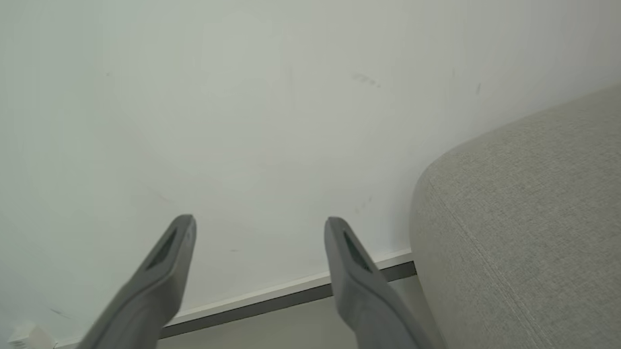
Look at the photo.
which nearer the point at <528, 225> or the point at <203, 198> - the point at <528, 225>
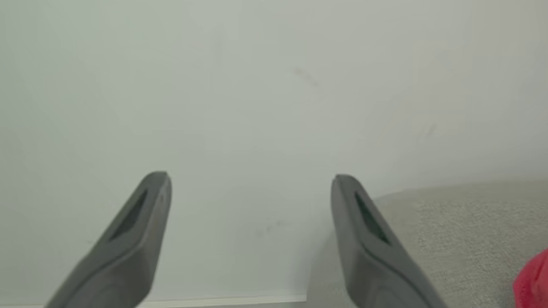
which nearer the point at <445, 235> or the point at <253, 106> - the point at <445, 235>
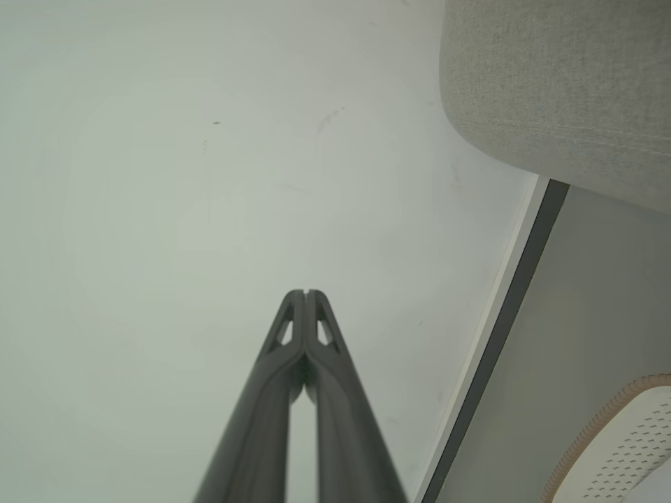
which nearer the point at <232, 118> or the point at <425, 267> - the point at <232, 118>
